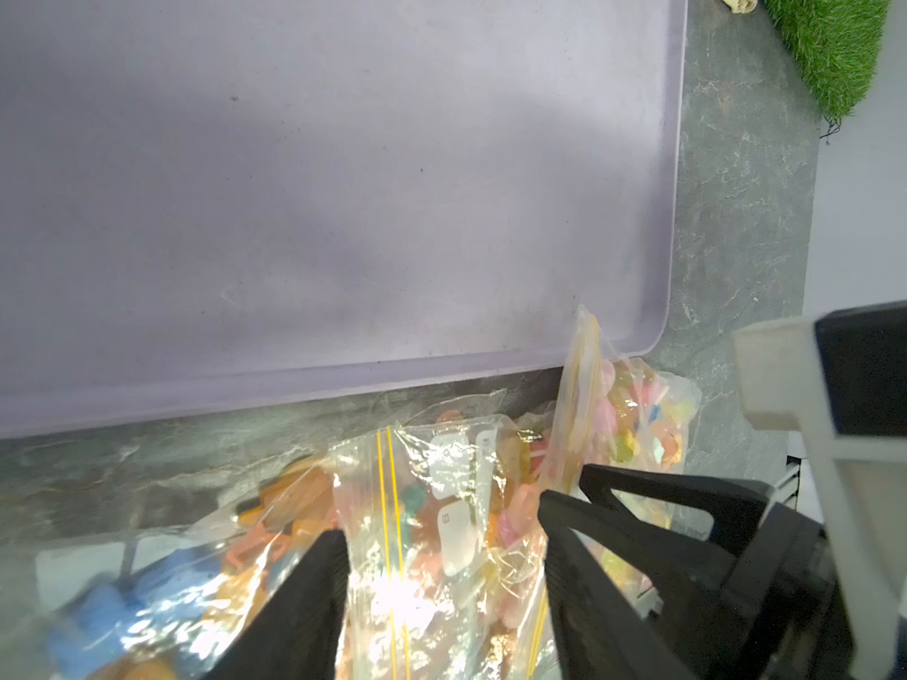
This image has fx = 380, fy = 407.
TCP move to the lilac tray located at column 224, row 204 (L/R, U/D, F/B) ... Left 7.4 centimetres, up 6.6 centimetres, forward 7.5 centimetres
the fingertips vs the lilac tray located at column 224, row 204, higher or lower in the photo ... Lower
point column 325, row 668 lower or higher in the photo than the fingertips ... Lower
